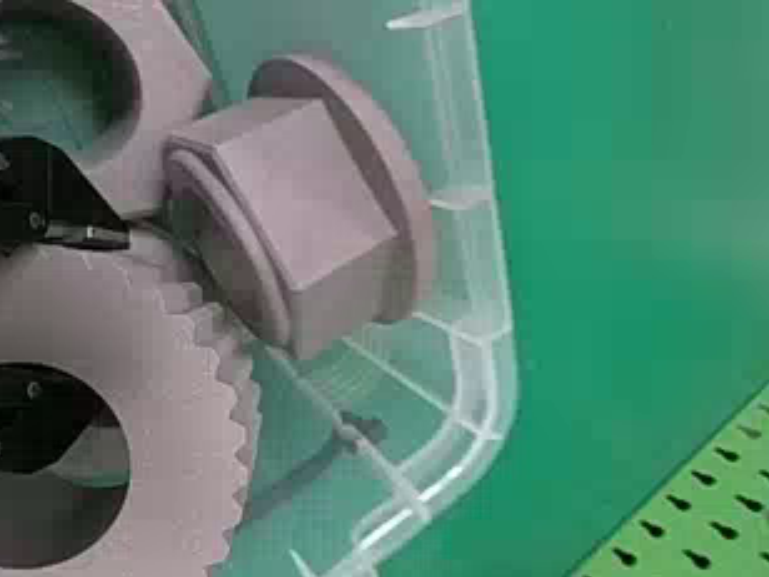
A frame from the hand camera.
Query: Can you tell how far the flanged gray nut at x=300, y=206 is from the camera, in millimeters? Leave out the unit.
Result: 152
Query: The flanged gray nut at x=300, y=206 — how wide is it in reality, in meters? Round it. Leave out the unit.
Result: 0.07
